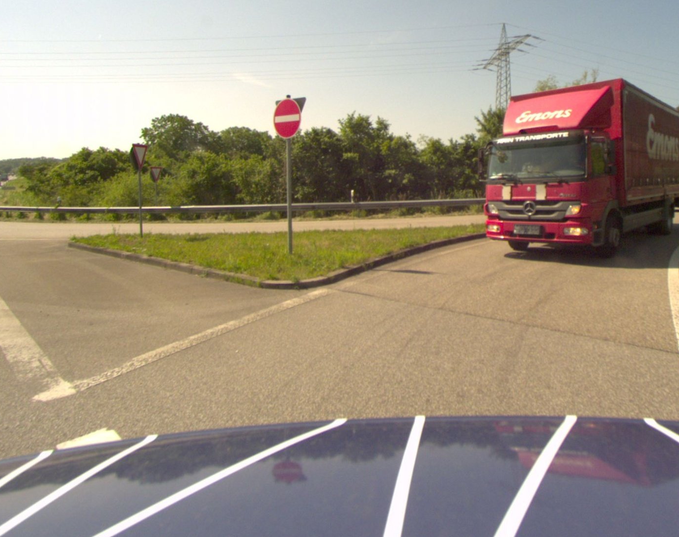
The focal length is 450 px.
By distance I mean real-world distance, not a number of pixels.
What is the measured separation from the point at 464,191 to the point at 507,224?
76.9ft

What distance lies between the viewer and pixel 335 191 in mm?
27406

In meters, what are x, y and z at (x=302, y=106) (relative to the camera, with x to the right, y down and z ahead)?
(-0.64, -2.94, 8.03)

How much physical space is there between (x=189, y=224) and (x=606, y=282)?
1862 cm

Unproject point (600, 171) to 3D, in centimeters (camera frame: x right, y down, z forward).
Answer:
(533, -191, 814)

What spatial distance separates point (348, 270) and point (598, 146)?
514cm

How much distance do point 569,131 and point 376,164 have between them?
22105 millimetres

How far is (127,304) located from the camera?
727cm

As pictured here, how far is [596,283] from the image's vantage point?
6814mm

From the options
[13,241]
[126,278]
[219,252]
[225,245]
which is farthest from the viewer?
[13,241]

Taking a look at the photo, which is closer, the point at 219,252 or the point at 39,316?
the point at 39,316

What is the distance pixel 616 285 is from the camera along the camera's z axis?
21.9 ft

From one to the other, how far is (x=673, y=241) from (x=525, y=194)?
5867 millimetres

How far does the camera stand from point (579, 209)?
293 inches

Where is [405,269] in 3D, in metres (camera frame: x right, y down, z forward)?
(1.33, 0.02, 8.72)

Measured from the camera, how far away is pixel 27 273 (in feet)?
34.3

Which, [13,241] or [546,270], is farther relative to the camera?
[13,241]

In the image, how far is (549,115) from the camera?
832 centimetres

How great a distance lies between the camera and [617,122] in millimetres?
7951

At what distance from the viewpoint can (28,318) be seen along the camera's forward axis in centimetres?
690

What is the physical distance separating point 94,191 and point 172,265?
150 feet

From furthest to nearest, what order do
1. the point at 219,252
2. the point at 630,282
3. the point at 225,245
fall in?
the point at 225,245
the point at 219,252
the point at 630,282

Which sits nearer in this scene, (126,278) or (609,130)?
(609,130)
